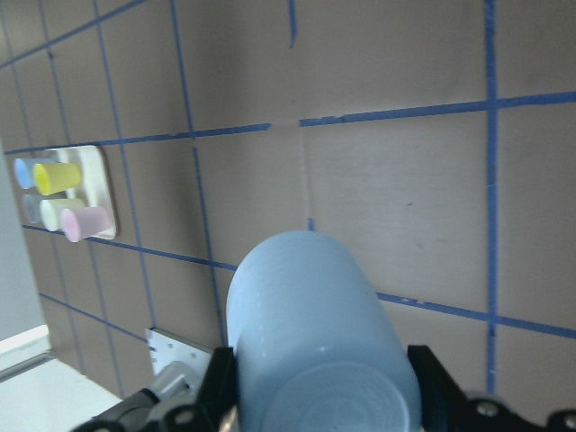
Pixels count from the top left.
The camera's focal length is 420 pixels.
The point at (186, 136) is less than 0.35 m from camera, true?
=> no
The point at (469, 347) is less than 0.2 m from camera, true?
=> no
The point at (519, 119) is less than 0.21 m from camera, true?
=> no
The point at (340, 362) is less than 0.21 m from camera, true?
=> yes
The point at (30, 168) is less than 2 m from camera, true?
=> yes
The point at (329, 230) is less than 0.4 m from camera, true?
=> no
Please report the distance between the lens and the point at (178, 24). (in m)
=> 0.695 m from the camera.
